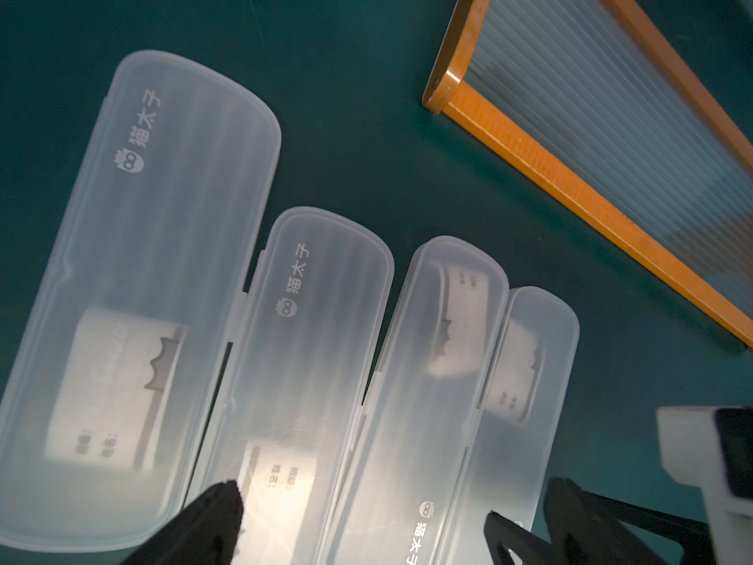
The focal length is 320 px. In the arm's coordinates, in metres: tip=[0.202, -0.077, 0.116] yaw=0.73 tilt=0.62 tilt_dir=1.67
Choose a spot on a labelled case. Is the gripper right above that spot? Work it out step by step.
Labelled case: pixel (140, 299)
Where the gripper would land: (333, 395)
Error right in the picture ≈ -0.090 m
Error up in the picture ≈ 0.052 m
Picture right, in the arm's axes = (cos(yaw), sin(yaw)) = (cos(0.73), sin(0.73)) = (0.745, 0.667)
Picture up, in the arm's axes = (-sin(yaw), cos(yaw)) = (-0.667, 0.745)
Move = error right × picture right + error up × picture up = -0.090 × (0.745, 0.667) + 0.052 × (-0.667, 0.745) = (-0.102, -0.021) m
Goal = tip + move = (0.202, -0.077) + (-0.102, -0.021) = (0.100, -0.098) m
Distance to move = √((-0.102)² + (-0.021)²) = 0.104 m
Lined up (within 0.02 m)? 0.104 ≥ 0.02, so no
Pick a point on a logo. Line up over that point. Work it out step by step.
Logo: pixel (128, 159)
Where the gripper would land: (333, 395)
Error right in the picture ≈ -0.094 m
Error up in the picture ≈ 0.111 m
Picture right, in the arm's axes = (cos(yaw), sin(yaw)) = (cos(0.73), sin(0.73)) = (0.745, 0.667)
Picture up, in the arm's axes = (-sin(yaw), cos(yaw)) = (-0.667, 0.745)
Move = error right × picture right + error up × picture up = -0.094 × (0.745, 0.667) + 0.111 × (-0.667, 0.745) = (-0.144, 0.020) m
Goal = tip + move = (0.202, -0.077) + (-0.144, 0.020) = (0.058, -0.057) m
Distance to move = √((-0.144)² + 0.020²) = 0.145 m
Lined up already (within 0.02 m)? 0.145 ≥ 0.02, so no
